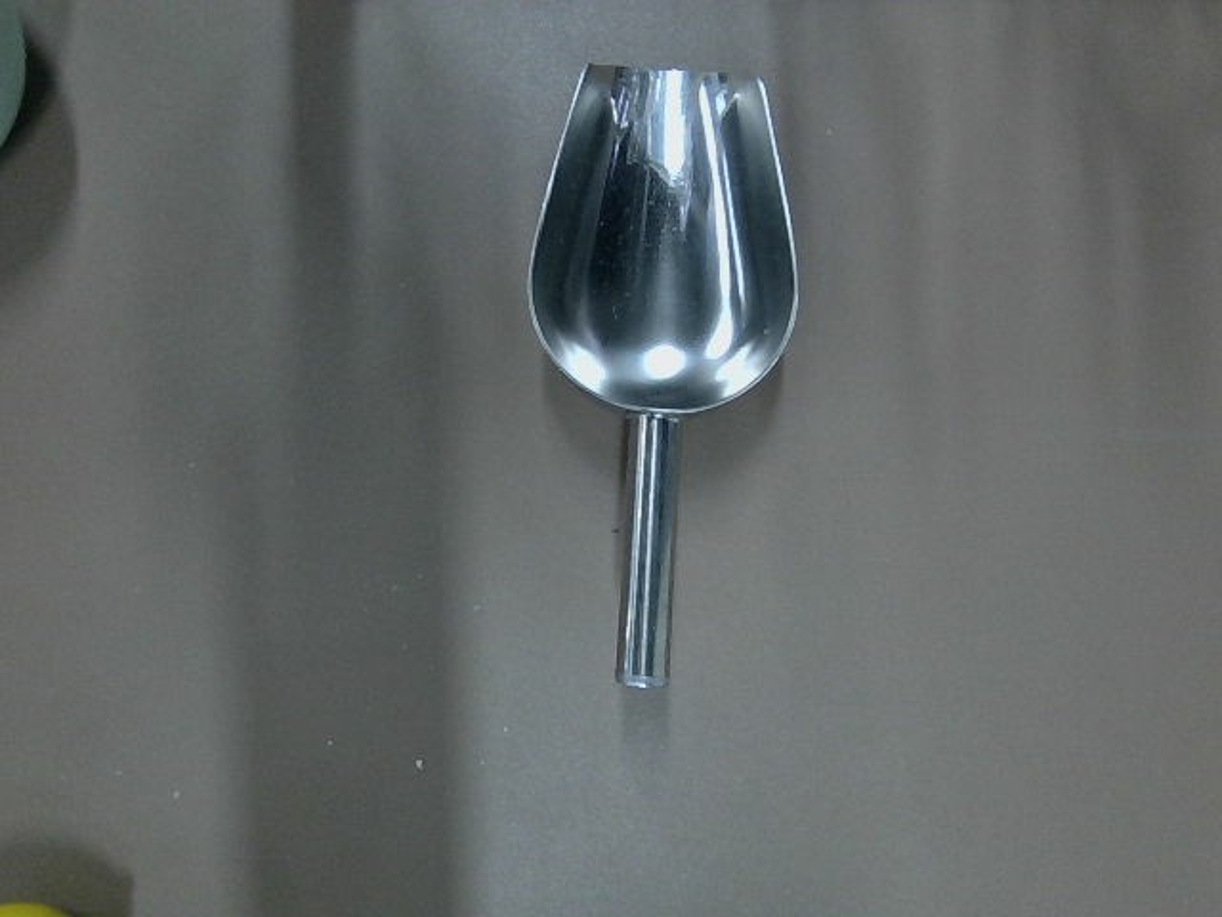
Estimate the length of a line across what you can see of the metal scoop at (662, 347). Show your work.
Physical span ≈ 22.8 cm
Edge pixels: (662, 71), (662, 684)
Span in pixels = 684 - 71 = 613 px
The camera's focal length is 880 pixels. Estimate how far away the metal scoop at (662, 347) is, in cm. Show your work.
Depth = focal length · physical span / span in pixels = 880 · 22.8 / 613 = 32.7 cm
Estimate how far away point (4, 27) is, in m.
0.315
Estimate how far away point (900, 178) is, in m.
0.355
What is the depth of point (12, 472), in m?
0.349
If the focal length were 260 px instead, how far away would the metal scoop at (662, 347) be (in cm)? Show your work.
Depth = focal length · physical span / span in pixels = 260 · 22.8 / 613 = 9.7 cm
